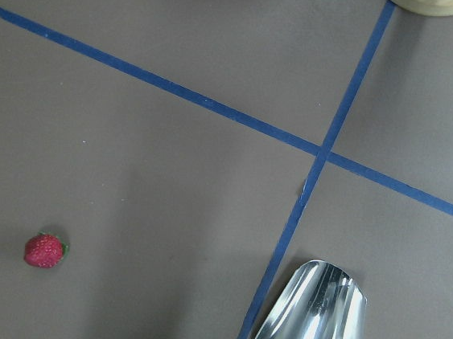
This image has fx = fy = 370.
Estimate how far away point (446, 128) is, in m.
0.354
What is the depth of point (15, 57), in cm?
35.1
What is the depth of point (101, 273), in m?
0.355
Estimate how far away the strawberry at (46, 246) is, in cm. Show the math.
Physical size ≈ 2.9 cm
Opposite edges: (42, 267), (49, 234)
Apparent size = √((49 − 42)² + (267 − 234)²) = 34 px
Depth = focal length × physical size / apparent size = 370 × 2.9 / 34 = 31.6 cm
